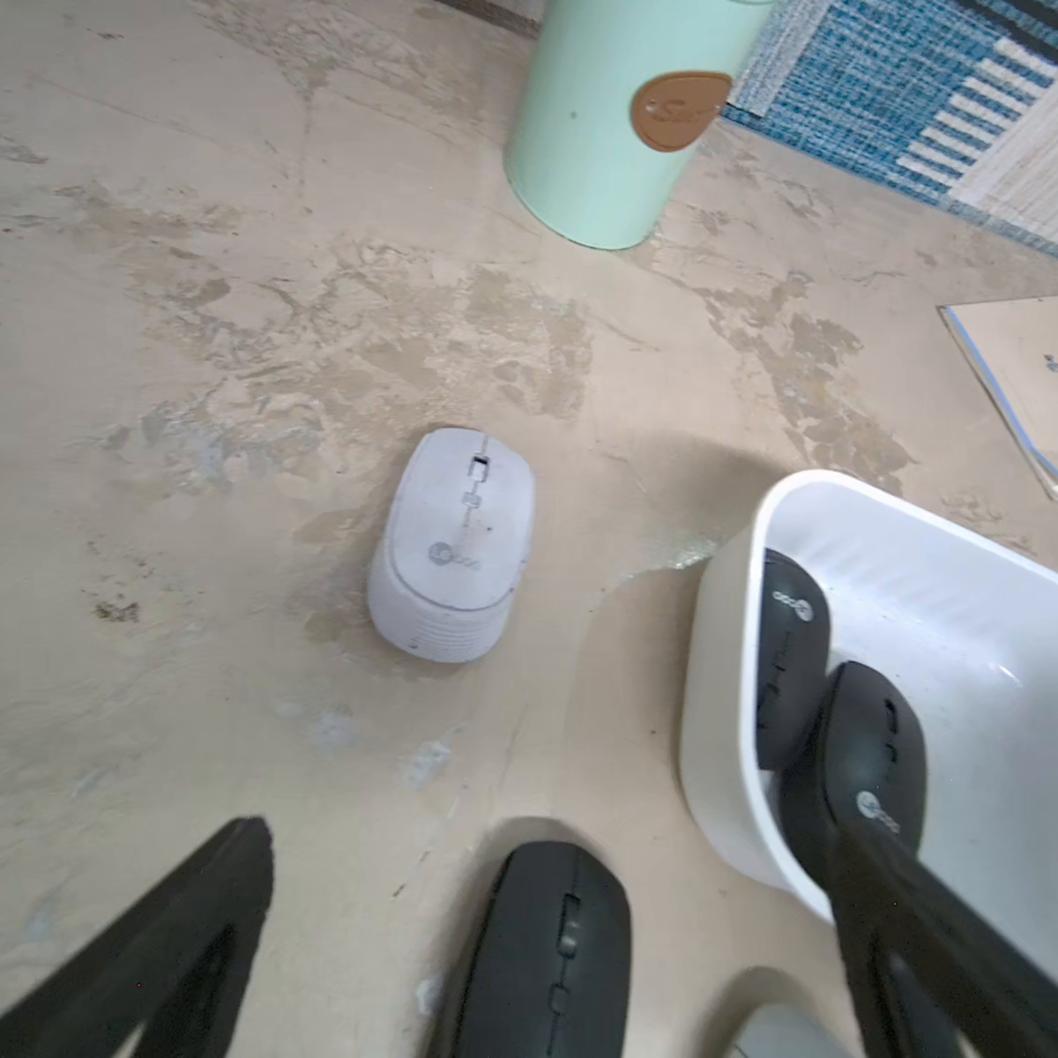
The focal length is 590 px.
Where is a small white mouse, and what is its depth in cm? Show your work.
Pixel: (447, 570)
Opposite edges: (418, 655), (491, 437)
Span in pixels = √((491 - 418)² + (655 - 437)²) = 230 px
True span ≈ 9.4 cm
Distance from the camera = focal length · true span / span in pixels = 590 · 9.4 / 230 = 24.1 cm
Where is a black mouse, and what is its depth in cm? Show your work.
Pixel: (541, 986)
Opposite edges: (469, 949), (630, 949)
Span in pixels = 630 - 469 = 161 px
True span ≈ 5.4 cm
Distance from the camera = focal length · true span / span in pixels = 590 · 5.4 / 161 = 19.8 cm
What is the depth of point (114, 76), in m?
0.298
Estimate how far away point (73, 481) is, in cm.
21.9
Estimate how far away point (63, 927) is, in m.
0.172
